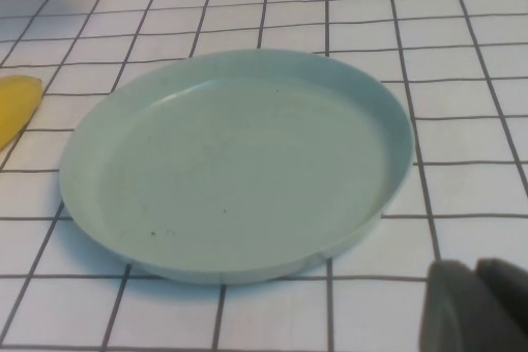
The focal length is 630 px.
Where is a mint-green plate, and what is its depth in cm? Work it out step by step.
Pixel: (233, 168)
Edge pixels: (61, 166), (409, 166)
Size in the image = 409 - 61 = 348 px
Physical size ≈ 18.4 cm
Distance from the camera = focal length * physical size / size in the image = 630 * 18.4 / 348 = 33.3 cm
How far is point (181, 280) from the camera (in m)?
0.287
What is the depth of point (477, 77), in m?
0.400
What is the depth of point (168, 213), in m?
0.329
